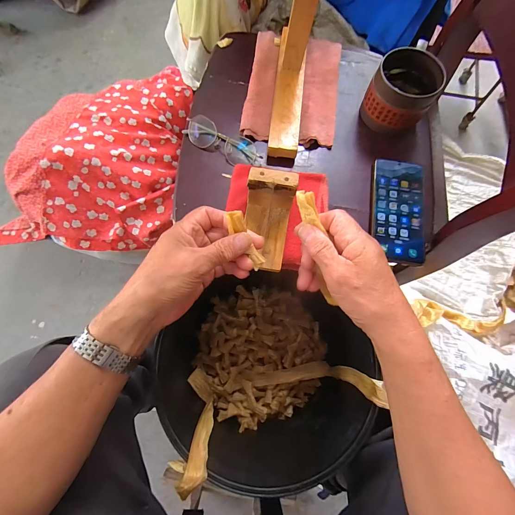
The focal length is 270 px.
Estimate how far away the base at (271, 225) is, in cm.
34.4
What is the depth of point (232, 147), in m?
0.411
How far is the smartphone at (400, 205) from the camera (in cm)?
40.2
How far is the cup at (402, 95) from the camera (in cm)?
42.1
